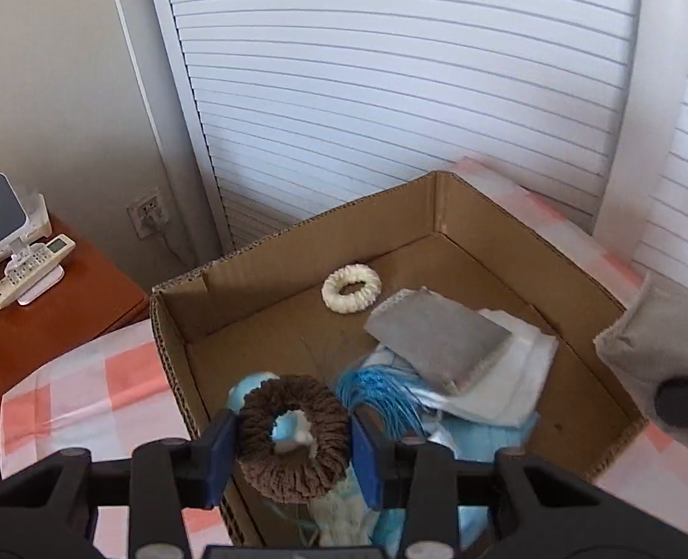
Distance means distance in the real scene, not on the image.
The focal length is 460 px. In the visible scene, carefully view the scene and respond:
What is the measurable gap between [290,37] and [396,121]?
0.195 meters

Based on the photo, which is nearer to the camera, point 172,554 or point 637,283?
point 172,554

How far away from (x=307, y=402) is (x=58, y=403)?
0.277 metres

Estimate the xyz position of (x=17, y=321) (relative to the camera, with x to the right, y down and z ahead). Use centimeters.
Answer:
(-40.0, 4.6, 46.1)

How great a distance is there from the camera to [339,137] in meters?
0.647

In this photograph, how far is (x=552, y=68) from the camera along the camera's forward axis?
0.391 metres

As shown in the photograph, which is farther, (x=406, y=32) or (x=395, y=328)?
(x=406, y=32)

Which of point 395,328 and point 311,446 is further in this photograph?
point 395,328

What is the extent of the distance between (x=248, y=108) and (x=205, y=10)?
18.9 centimetres

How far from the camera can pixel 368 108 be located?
0.579 metres

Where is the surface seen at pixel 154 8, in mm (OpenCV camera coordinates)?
(-334, -515, 694)

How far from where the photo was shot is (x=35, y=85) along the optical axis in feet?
1.967

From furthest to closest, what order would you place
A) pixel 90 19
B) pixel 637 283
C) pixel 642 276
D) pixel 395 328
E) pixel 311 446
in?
pixel 90 19
pixel 642 276
pixel 637 283
pixel 395 328
pixel 311 446

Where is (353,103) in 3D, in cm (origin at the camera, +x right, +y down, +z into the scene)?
(1.7, -23.8, 59.1)

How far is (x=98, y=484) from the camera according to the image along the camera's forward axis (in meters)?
0.082

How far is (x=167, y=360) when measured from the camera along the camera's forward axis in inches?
9.86

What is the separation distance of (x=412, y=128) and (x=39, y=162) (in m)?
0.628

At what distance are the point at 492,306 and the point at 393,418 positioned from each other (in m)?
0.130

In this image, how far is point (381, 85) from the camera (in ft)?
1.786

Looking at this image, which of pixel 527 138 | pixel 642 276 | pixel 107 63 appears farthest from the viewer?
pixel 107 63

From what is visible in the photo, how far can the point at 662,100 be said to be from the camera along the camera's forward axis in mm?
300

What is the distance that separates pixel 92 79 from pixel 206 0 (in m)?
0.256

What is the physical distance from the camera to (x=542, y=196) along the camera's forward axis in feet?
1.607
